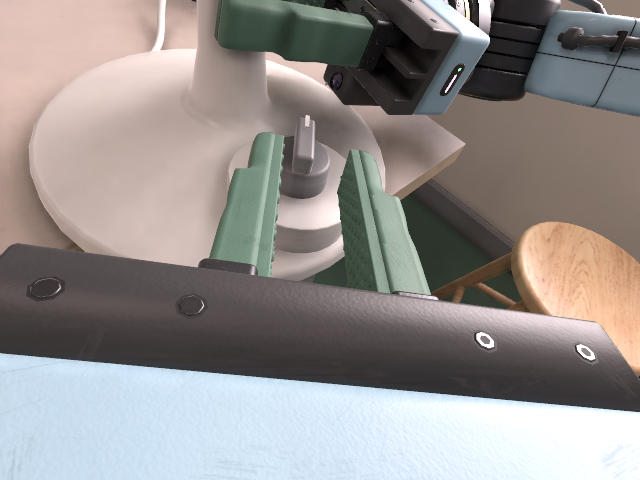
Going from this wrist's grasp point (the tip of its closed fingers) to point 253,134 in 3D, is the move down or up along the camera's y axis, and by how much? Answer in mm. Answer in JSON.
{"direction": "up", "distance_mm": 28}

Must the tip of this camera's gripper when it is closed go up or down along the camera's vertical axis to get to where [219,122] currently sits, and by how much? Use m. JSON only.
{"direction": "up", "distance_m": 0.033}

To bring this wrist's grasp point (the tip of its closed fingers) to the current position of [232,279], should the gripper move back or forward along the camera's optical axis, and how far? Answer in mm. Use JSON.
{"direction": "back", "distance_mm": 85}

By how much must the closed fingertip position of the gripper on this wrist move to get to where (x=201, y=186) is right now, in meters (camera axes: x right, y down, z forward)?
(-0.057, 0.003, 0.041)

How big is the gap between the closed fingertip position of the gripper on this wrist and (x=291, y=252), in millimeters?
57

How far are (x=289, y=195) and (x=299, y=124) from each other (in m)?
0.034

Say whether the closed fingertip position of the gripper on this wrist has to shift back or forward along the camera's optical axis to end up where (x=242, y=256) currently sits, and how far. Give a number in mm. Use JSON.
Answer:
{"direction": "back", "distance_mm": 63}

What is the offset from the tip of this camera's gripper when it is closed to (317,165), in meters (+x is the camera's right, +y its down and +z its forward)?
(0.002, -0.006, 0.034)

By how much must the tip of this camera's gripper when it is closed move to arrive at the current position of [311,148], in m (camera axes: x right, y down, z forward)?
(-0.001, -0.012, 0.023)

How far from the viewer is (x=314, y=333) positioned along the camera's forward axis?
6.0 centimetres

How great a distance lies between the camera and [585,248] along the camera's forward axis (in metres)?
0.706

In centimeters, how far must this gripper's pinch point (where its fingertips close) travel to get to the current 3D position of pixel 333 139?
9.8

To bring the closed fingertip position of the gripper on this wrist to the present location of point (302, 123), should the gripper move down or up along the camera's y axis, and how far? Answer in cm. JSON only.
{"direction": "up", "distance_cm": 2.6}

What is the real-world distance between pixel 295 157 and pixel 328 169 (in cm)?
2.2

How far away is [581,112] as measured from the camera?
35.93 inches

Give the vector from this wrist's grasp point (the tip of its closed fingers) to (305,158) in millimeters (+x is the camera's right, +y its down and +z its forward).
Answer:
(-3, -6, 19)

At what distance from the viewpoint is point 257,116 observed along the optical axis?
0.692 feet

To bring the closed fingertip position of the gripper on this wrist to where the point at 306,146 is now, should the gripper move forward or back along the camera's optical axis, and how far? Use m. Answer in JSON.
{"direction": "forward", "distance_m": 0.023}

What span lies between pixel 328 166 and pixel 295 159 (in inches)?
0.87

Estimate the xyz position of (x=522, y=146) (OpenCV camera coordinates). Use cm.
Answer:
(55.6, -25.7, 104.3)
